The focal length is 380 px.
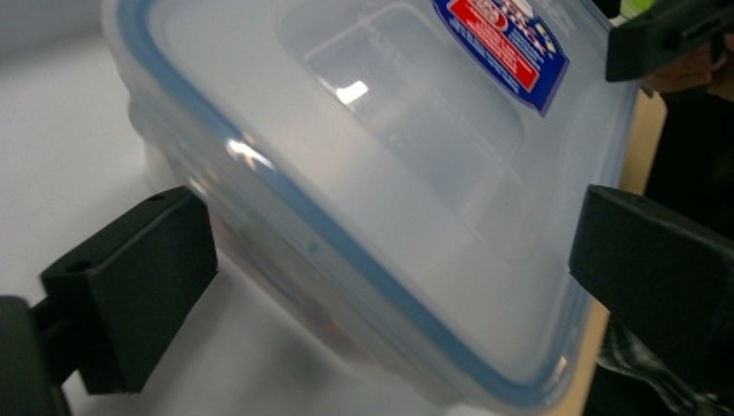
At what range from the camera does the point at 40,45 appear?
0.396 ft

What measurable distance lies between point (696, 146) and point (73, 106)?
51.9 cm

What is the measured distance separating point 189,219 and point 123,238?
0.017 metres

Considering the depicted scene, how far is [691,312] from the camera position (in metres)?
0.066

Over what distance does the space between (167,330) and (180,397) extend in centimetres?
4.5

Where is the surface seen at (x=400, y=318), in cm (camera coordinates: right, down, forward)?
(0.7, 2.1, 6.9)

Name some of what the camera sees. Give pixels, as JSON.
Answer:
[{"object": "container", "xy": [390, 130]}]

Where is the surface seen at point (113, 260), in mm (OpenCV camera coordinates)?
(-40, 8, 59)

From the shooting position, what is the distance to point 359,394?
128 millimetres

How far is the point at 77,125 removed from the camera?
0.385 ft

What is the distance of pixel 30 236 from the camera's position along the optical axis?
102mm

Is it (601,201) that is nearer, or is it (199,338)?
(601,201)

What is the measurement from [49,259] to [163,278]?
0.187 feet

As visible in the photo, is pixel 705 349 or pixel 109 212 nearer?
pixel 705 349

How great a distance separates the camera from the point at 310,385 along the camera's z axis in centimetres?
12.1

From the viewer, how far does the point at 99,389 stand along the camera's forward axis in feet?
0.200

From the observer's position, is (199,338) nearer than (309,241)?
No

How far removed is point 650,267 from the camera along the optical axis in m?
0.073
